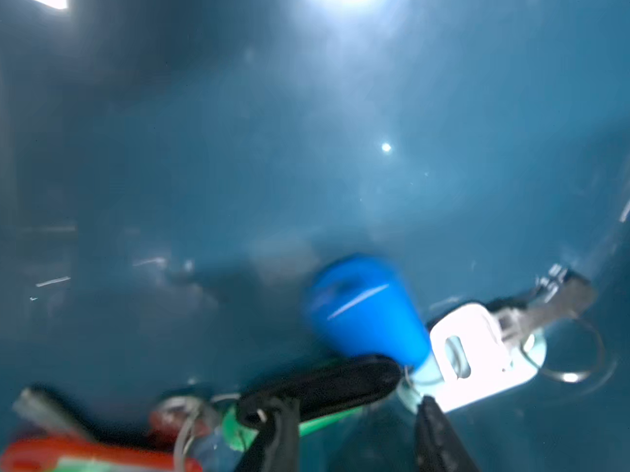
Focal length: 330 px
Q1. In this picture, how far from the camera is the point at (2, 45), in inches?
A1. Approx. 2.8 in

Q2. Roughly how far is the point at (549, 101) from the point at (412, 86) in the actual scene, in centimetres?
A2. Approx. 3.6 cm

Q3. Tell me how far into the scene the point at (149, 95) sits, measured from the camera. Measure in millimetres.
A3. Approx. 76 mm

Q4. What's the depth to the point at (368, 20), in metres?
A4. Approx. 0.067 m

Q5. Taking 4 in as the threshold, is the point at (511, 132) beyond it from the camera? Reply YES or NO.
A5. NO

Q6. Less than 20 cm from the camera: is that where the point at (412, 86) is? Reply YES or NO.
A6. YES

